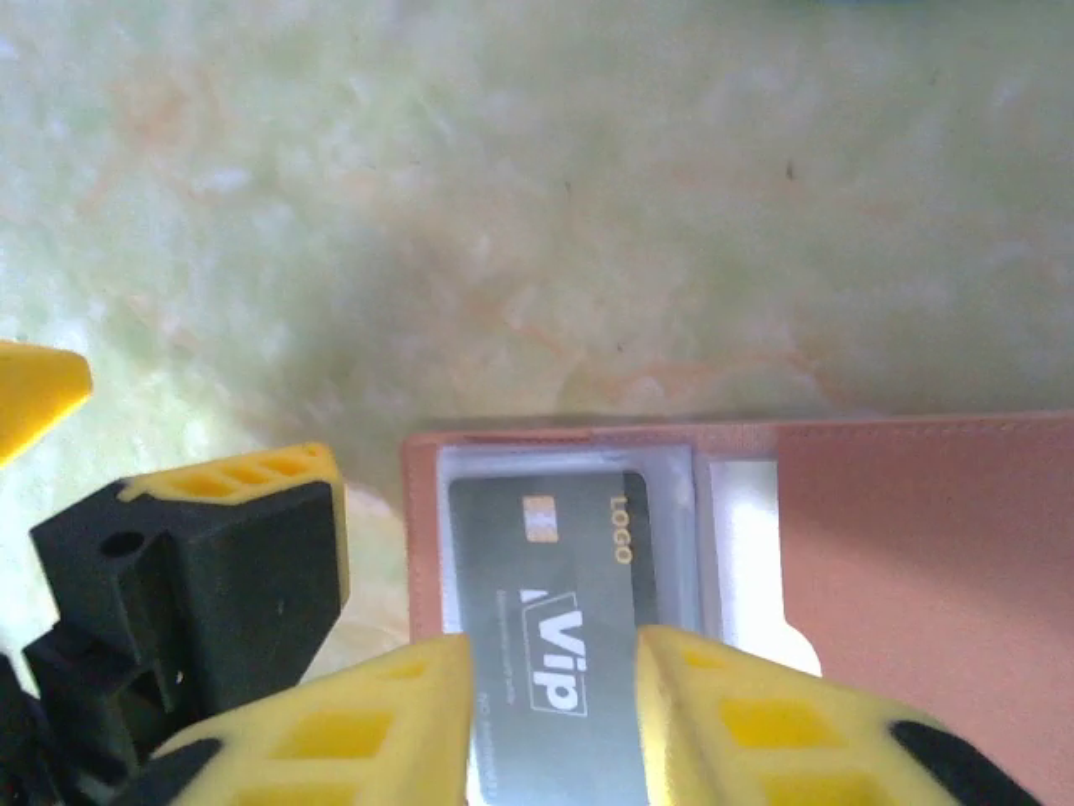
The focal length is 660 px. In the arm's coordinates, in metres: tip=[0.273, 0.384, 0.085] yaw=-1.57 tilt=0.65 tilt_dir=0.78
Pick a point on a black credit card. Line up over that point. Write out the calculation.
Black credit card: pixel (554, 549)
Going straight down, the gripper lands at: (681, 568)
Gap right in the image ≈ -0.031 m
Gap up in the image ≈ 0.002 m
Image right, in the arm's axes = (cos(yaw), sin(yaw)) = (cos(-1.57), sin(-1.57)) = (0.001, -1.000)
Image up, in the arm's axes = (-sin(yaw), cos(yaw)) = (1.000, 0.001)
Move = gap right * image right + gap up * image up = -0.031 * (0.001, -1.000) + 0.002 * (1.000, 0.001) = (0.002, 0.031) m
Target = tip + move = (0.273, 0.384) + (0.002, 0.031) = (0.275, 0.415) m
Length of the move = sqrt(0.002^2 + 0.031^2) = 0.031 m
Already lined up (within 0.02 m)? 0.031 >= 0.02, so no
